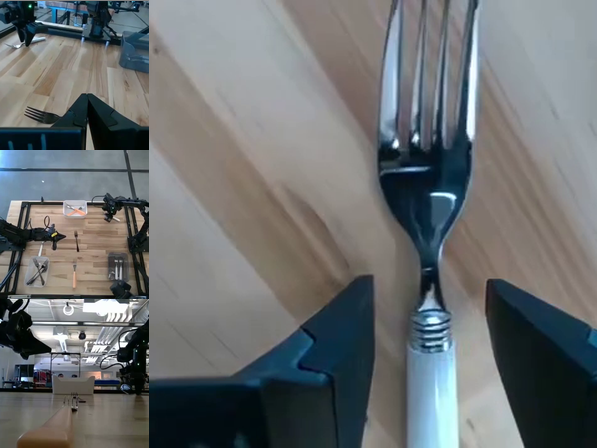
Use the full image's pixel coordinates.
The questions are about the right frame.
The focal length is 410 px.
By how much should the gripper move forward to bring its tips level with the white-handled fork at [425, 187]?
0.2 inches
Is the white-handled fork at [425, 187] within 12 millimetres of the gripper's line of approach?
no
